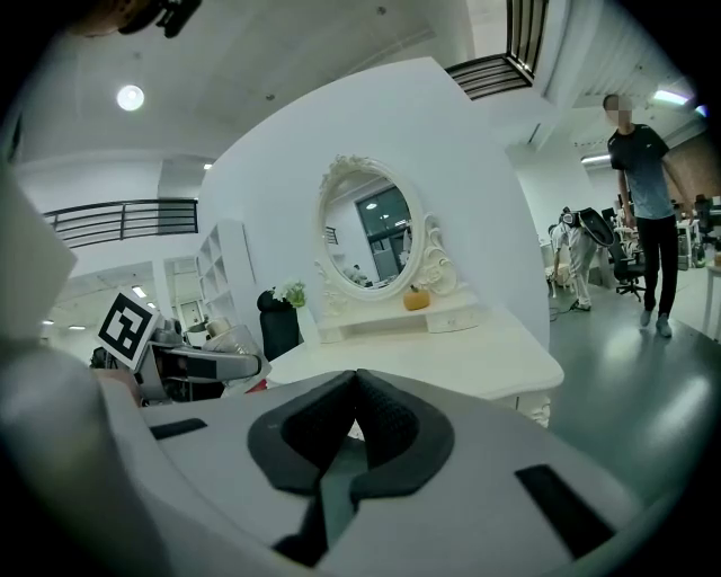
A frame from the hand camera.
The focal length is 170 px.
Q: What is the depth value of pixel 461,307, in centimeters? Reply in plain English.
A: Pixel 461,307 lies at roughly 48.4 cm from the camera.
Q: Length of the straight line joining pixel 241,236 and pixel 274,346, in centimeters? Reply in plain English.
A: Going straight from pixel 241,236 to pixel 274,346 covers 106.9 cm.
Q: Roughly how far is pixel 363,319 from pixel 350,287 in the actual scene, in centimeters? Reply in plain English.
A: Measured in 3D, the distance from pixel 363,319 to pixel 350,287 is 18.3 cm.
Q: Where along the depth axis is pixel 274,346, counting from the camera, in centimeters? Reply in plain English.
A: Pixel 274,346 sits 115.4 cm from the camera.
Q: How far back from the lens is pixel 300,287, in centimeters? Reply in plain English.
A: Pixel 300,287 lies at roughly 69.1 cm from the camera.
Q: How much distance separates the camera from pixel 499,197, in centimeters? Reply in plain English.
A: The depth of pixel 499,197 is 49.3 cm.
